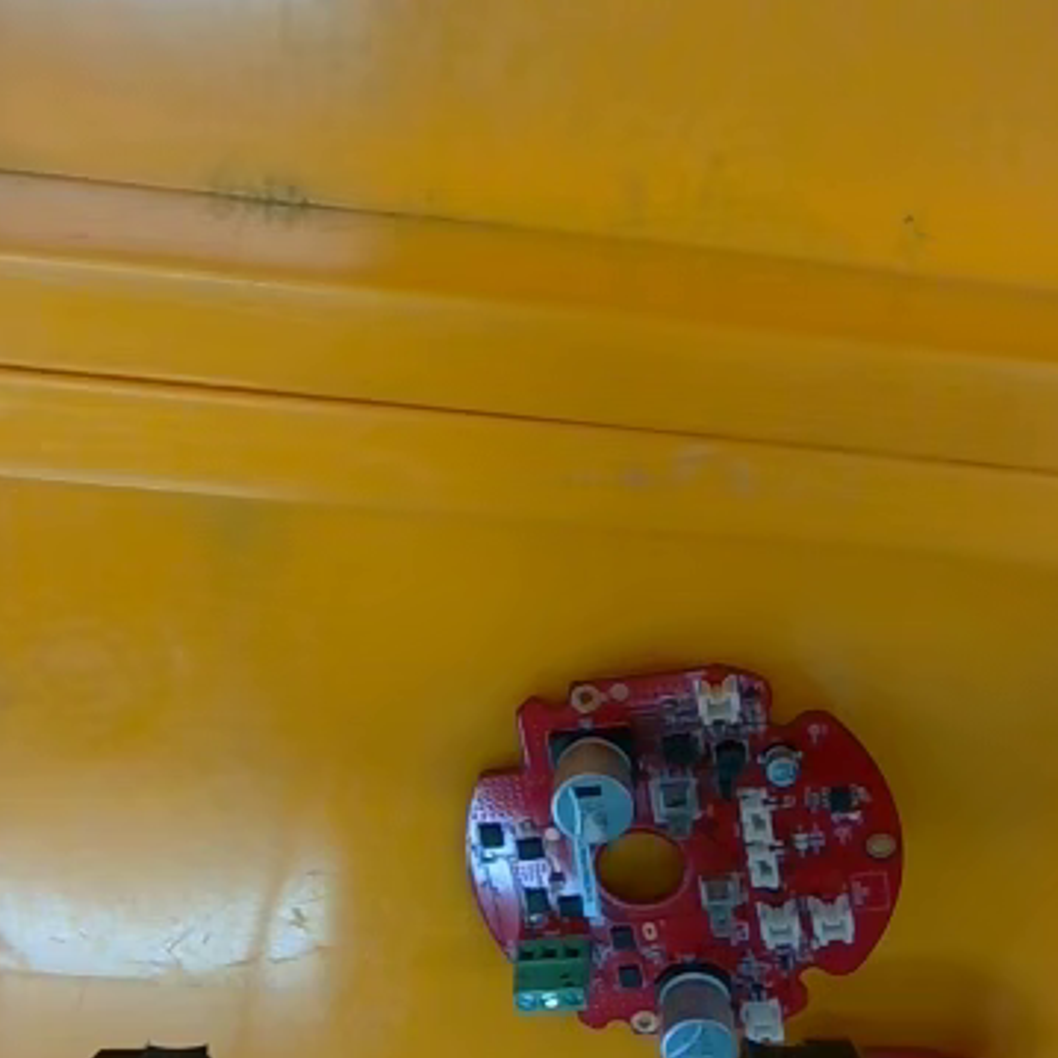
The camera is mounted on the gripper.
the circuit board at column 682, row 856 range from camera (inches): 9.7
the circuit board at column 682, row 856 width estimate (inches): 3.6
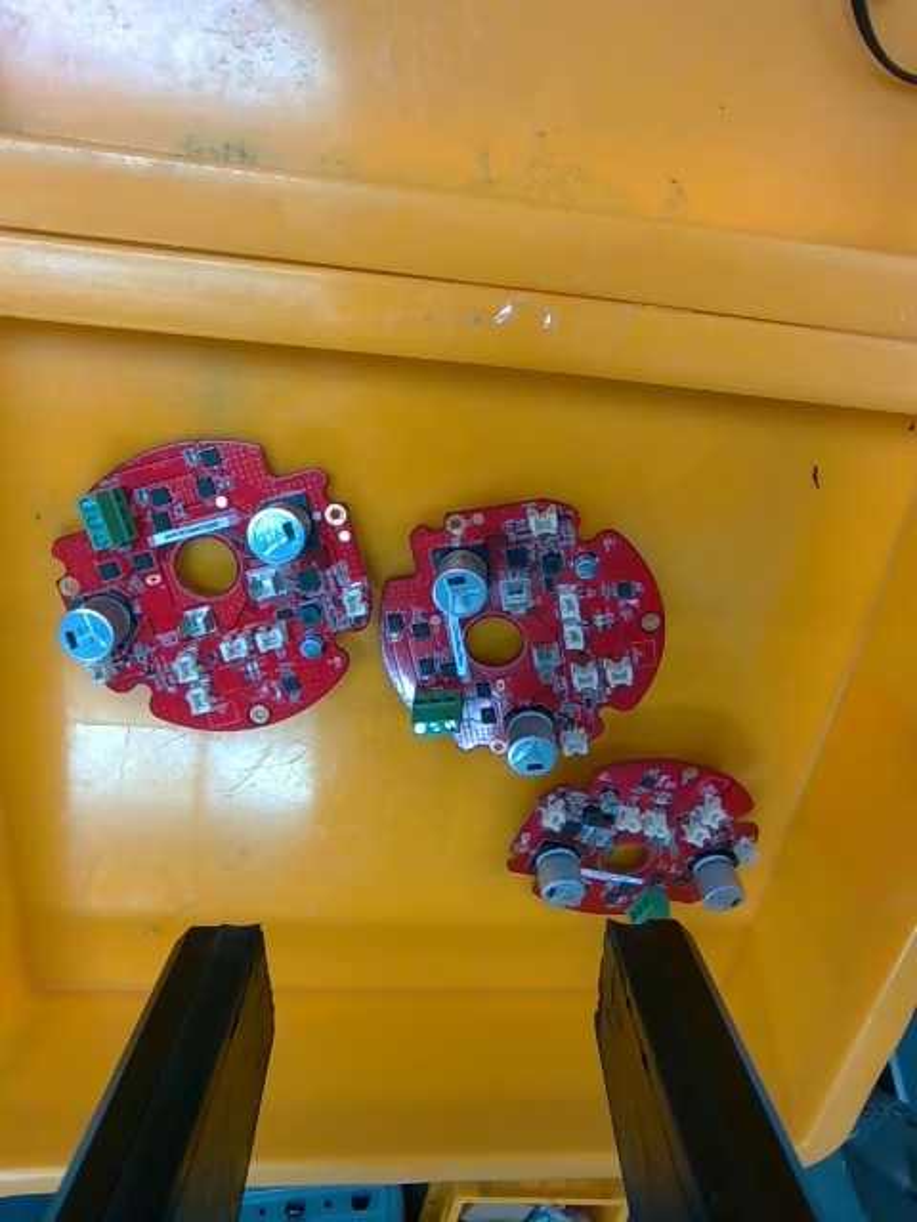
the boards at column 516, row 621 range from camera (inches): 9.5
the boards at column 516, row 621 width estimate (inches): 3.6
